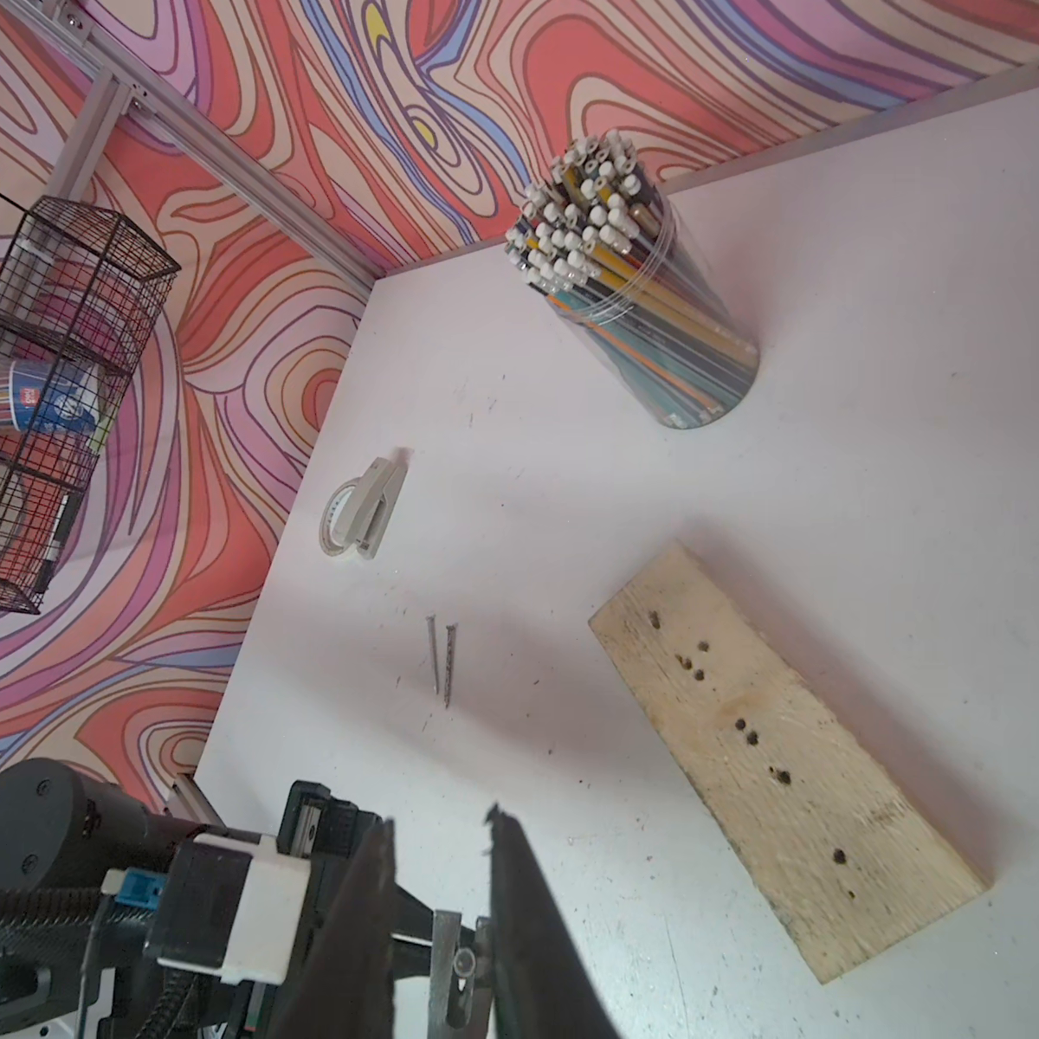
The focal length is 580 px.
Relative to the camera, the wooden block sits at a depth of 0.26m.
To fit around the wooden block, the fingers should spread 0.08m.
